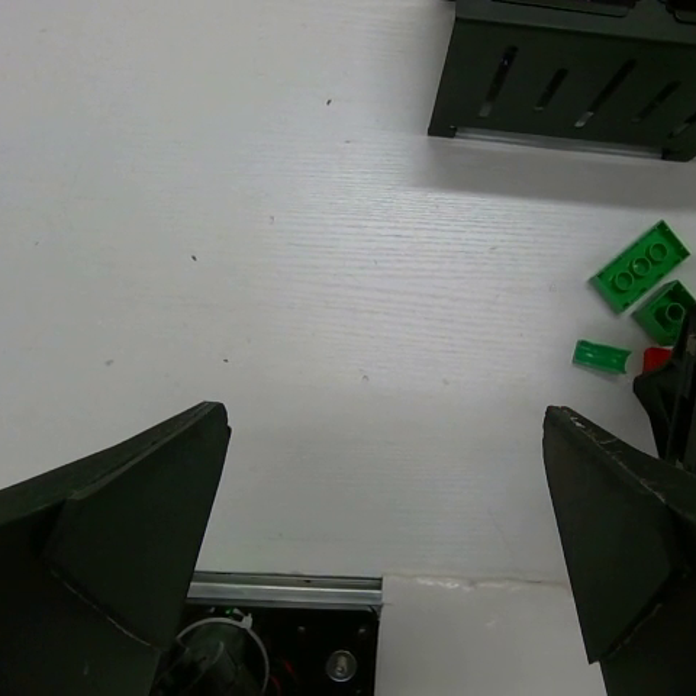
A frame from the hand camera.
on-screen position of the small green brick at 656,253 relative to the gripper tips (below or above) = above
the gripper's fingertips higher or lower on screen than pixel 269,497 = higher
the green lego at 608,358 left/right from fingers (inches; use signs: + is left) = -5.6
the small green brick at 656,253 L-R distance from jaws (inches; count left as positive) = -7.1
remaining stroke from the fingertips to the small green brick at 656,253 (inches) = 8.8
